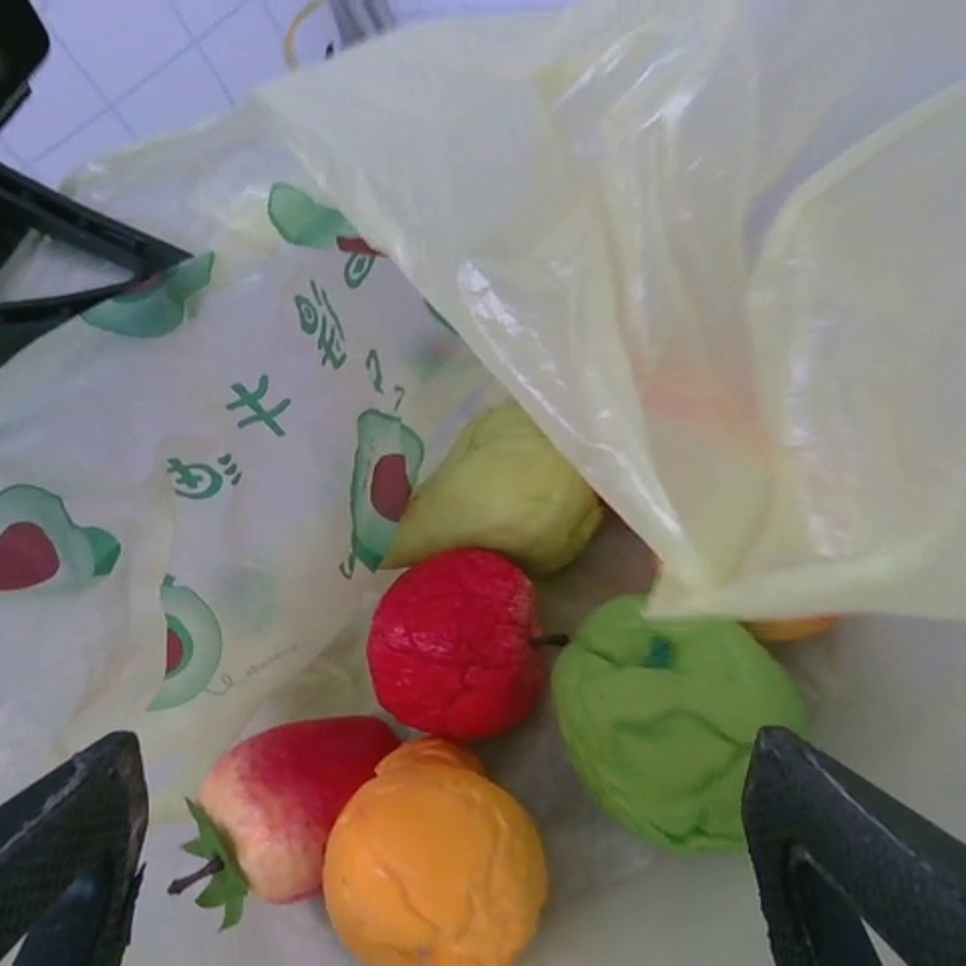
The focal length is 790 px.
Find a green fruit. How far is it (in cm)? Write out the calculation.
Position in the image: (506, 494)
Edge pixels: (433, 472), (558, 567)
Size in the image = √((558 − 433)² + (567 − 472)²) = 157 px
Real size ≈ 5.9 cm
Distance from the camera = focal length × real size / size in the image = 790 × 5.9 / 157 = 29.7 cm
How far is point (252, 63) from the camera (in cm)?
68.6
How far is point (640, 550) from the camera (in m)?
0.304
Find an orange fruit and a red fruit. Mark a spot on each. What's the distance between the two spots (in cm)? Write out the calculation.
Orange fruit: pixel (433, 856), depth ≈ 21.3 cm
Red fruit: pixel (455, 665), depth ≈ 25.6 cm
Offset in the image plane ≈ 4.3 cm
Depth offset = 25.6 − 21.3 = 4.3 cm
Straight-line distance = √(offset in the image plane² + depth offset²) = √(4.3² + 4.3²) = 6.1 cm
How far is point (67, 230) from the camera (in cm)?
20.0
